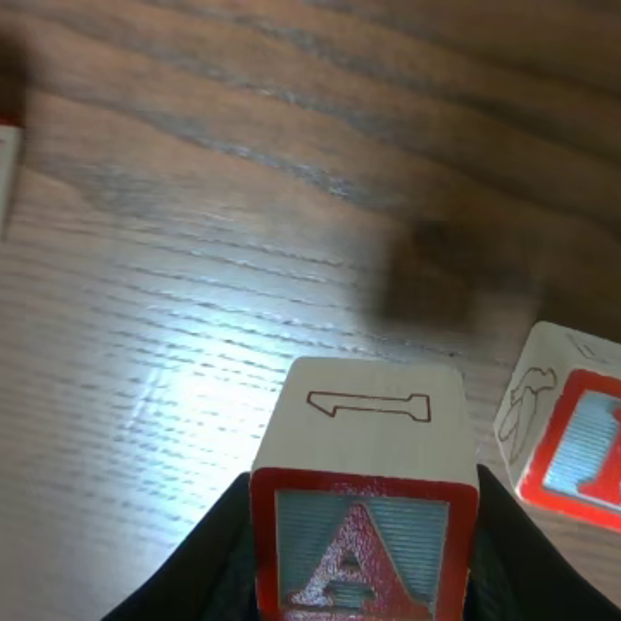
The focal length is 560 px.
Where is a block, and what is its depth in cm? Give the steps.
Pixel: (363, 476)
Edges: (250, 489), (476, 489)
Size in the image = 476 - 250 = 226 px
Actual size ≈ 2.9 cm
Depth = focal length · actual size / size in the image = 560 · 2.9 / 226 = 7.2 cm
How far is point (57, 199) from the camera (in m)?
0.133
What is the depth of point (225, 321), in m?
0.137
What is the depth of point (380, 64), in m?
0.119
